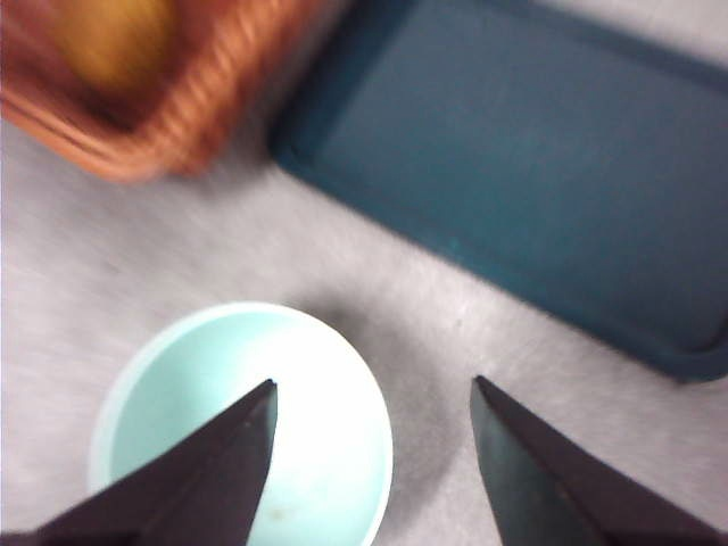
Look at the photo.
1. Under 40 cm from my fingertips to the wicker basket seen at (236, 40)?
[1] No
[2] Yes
2
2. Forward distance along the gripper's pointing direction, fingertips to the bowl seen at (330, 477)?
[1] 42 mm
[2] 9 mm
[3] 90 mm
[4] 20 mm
3
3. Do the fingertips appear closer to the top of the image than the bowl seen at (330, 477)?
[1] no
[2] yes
2
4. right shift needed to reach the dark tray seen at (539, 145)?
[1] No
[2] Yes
2
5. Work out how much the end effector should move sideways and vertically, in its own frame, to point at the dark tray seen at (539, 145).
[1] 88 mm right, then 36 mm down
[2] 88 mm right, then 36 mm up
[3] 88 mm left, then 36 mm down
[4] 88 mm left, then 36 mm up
2
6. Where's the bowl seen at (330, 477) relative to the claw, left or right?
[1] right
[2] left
2
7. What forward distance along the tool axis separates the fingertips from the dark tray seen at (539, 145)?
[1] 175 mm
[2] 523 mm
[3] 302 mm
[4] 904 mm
1
